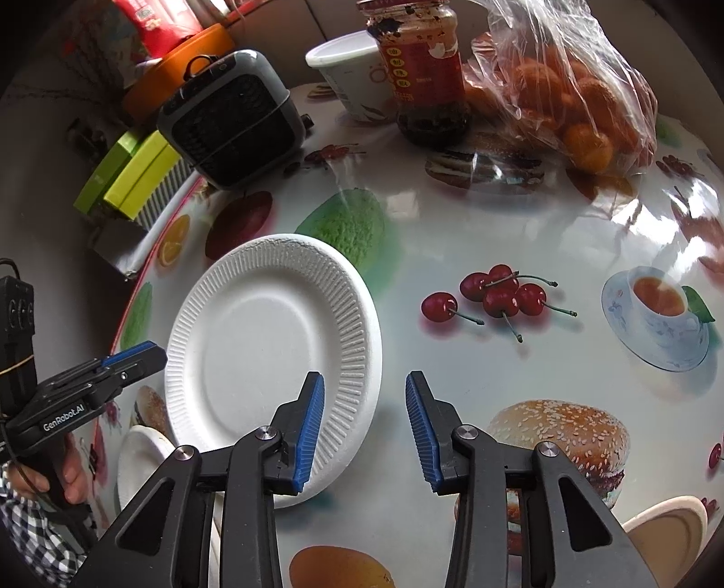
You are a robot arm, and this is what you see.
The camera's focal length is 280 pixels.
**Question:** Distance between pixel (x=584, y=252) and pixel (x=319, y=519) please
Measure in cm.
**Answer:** 22.0

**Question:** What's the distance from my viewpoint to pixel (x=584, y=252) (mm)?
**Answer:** 127

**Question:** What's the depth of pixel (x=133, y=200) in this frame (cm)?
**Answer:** 33.0

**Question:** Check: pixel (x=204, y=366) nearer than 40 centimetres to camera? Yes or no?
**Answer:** yes

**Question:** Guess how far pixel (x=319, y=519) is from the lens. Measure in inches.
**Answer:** 4.7

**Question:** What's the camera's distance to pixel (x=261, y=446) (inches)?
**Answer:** 2.7

